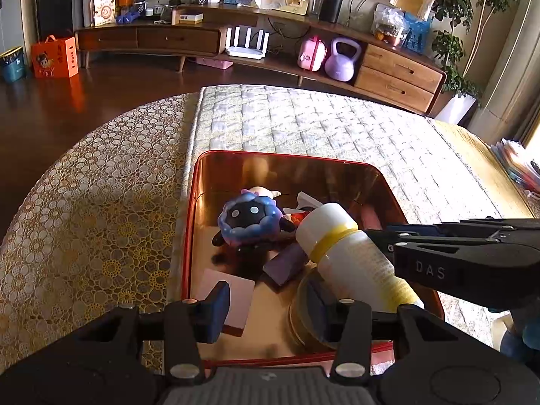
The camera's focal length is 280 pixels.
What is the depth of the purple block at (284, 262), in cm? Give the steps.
Physical span ≈ 2.3 cm
Edge pixels: (277, 254), (295, 276)
Span in the image = √((295 − 277)² + (276 − 254)²) = 28 px
Depth = focal length × physical span / span in the image = 280 × 2.3 / 28 = 23.0 cm
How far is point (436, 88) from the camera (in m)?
1.35
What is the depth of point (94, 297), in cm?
20.3
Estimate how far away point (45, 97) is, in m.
1.31
